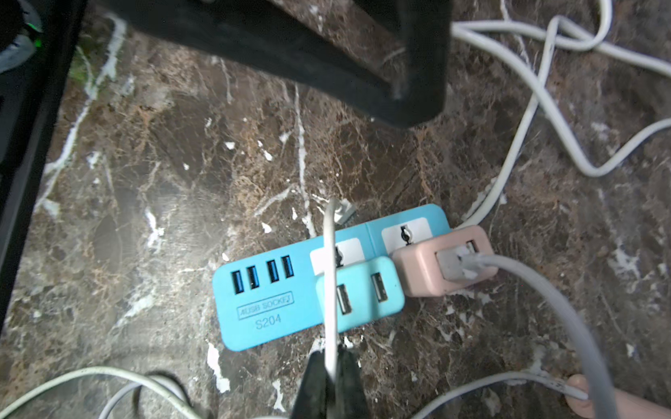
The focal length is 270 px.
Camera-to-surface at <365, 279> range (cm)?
roughly 13.0 cm

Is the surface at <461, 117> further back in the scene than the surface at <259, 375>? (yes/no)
yes

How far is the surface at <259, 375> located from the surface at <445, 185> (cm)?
roughly 19.4 cm

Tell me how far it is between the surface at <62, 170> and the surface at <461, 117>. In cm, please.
roughly 32.1 cm

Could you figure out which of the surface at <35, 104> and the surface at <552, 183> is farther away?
the surface at <552, 183>

